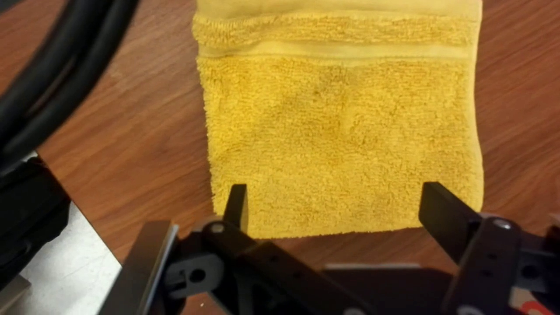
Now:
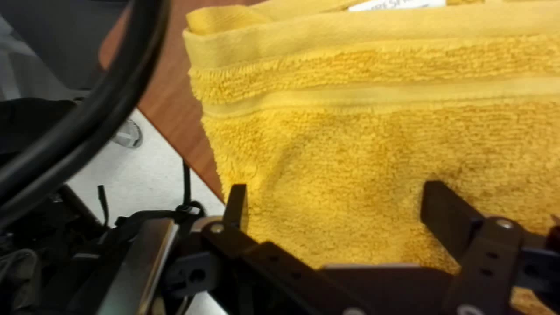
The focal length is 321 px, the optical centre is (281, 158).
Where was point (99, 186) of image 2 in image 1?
out of view
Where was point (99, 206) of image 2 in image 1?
out of view
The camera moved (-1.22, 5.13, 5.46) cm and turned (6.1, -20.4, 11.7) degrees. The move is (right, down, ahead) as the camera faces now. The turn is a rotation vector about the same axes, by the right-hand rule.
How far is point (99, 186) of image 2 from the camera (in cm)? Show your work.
Match in image 1: out of view, so can't triangulate
Depth by eye ≈ 106.8 cm
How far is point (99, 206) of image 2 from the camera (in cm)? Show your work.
Match in image 1: out of view, so can't triangulate
Depth by eye ≈ 109.2 cm
